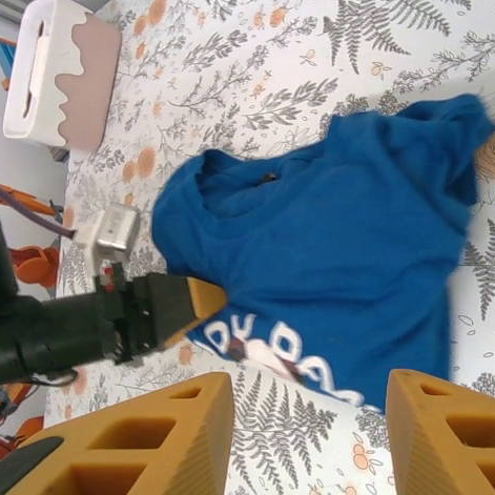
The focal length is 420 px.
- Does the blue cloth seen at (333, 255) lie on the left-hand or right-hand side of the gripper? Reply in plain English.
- With respect to the fingers, the blue cloth is located on the right.
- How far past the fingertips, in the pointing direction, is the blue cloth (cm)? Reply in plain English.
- The blue cloth lies ahead of the gripper tips, along the gripper axis, by 16 centimetres.
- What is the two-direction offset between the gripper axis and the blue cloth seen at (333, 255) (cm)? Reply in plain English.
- In gripper coordinates, pointing the fingers straight at the blue cloth seen at (333, 255) calls for a shift of 2 centimetres to the right and 5 centimetres down.
